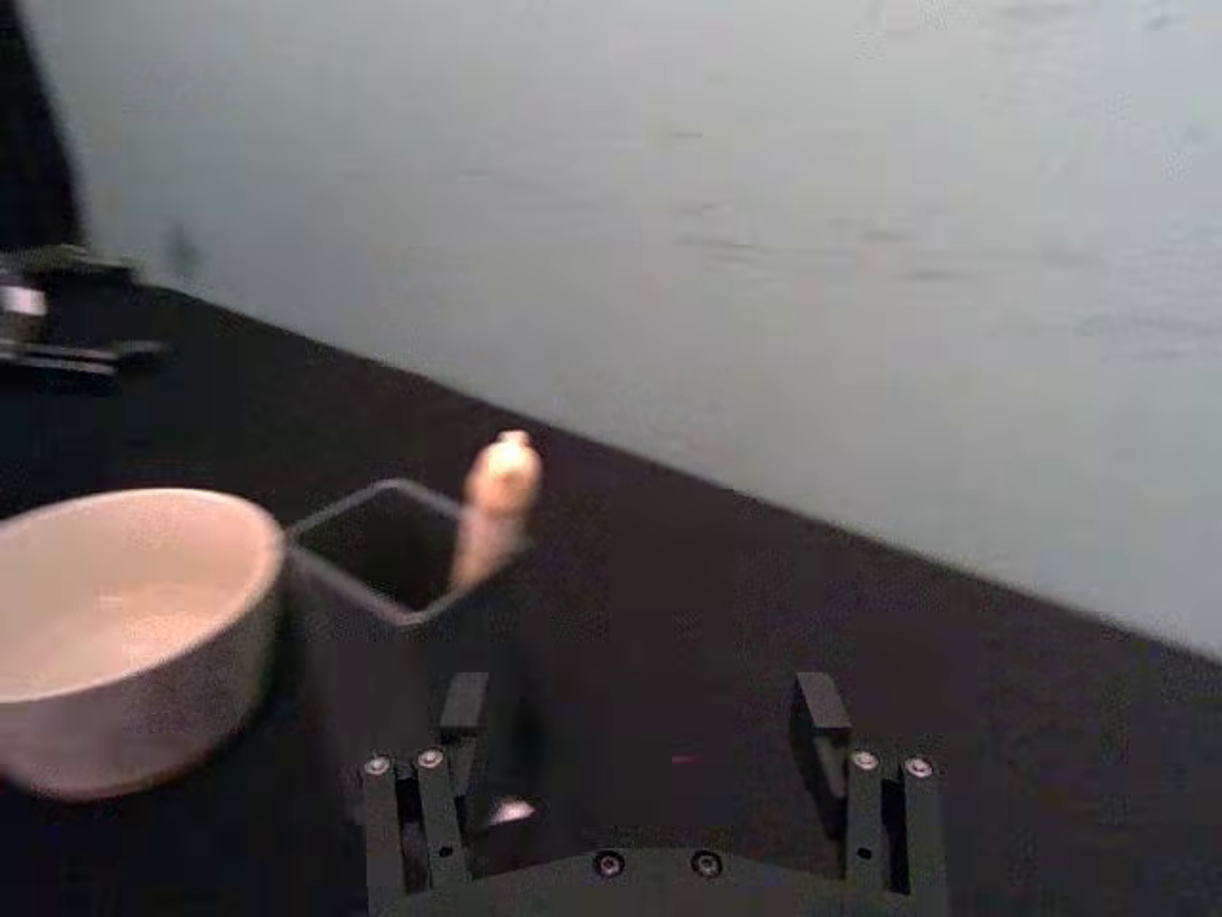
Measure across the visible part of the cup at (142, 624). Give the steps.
Physical span ≈ 13.2 cm
Opposite edges: (142, 490), (142, 788)
Span in the image = 788 − 490 = 298 px
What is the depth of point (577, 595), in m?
0.41
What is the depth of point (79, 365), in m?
0.37
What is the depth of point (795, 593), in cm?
41.6
